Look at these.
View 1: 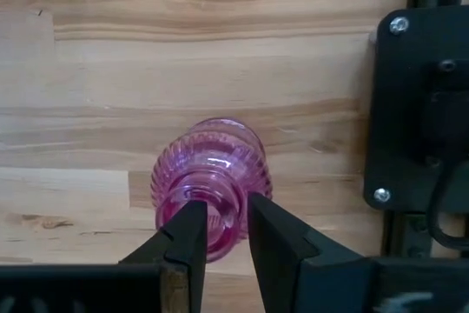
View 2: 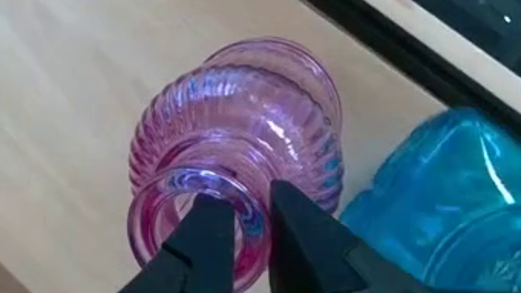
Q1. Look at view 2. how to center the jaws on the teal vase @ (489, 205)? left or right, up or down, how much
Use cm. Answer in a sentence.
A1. Translate 5.8 cm right and 0.4 cm down.

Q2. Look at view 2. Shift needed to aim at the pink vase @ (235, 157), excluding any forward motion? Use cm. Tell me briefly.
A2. 0.3 cm left and 0.9 cm up, then it's aligned.

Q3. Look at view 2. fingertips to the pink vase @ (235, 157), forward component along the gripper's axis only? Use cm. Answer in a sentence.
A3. The pink vase @ (235, 157) is 0.6 cm ahead.

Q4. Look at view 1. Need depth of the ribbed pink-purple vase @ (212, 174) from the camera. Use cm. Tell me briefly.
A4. Roughly 11.4 cm.

